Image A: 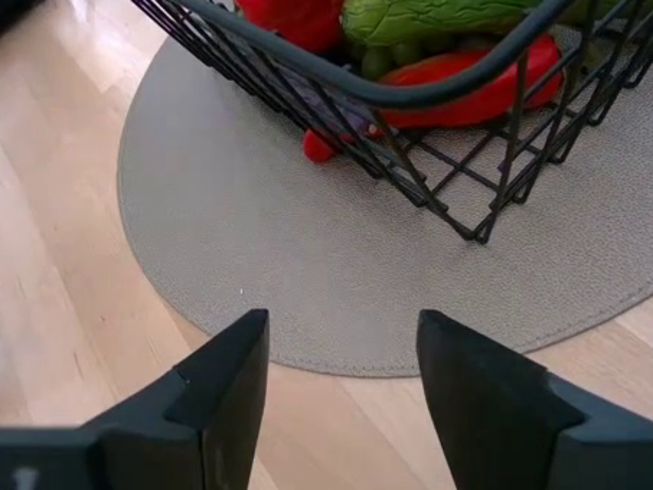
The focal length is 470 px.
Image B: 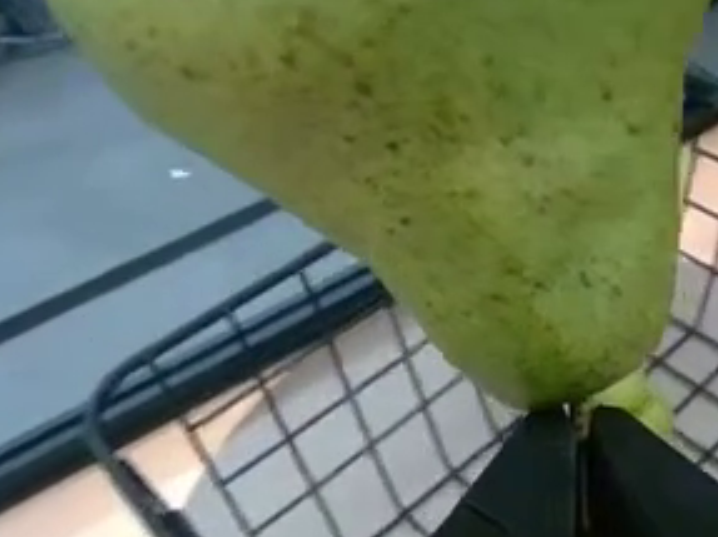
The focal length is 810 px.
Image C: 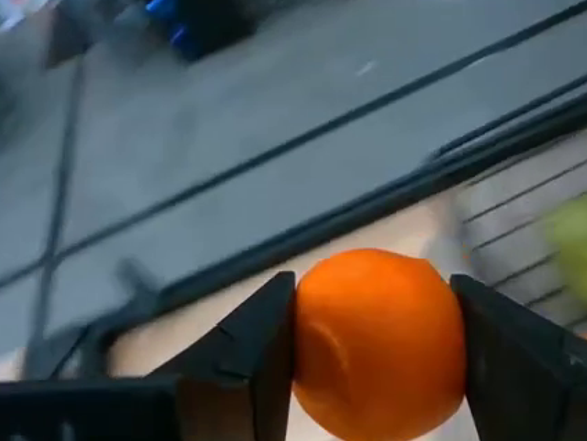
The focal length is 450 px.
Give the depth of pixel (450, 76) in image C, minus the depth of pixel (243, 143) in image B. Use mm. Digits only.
1765
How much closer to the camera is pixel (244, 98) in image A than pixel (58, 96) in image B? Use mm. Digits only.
2504
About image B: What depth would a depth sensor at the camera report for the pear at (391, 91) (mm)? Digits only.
79
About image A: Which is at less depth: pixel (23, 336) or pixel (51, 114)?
pixel (23, 336)
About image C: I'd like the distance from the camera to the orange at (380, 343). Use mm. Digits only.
83
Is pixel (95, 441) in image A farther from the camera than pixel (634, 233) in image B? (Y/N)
N.
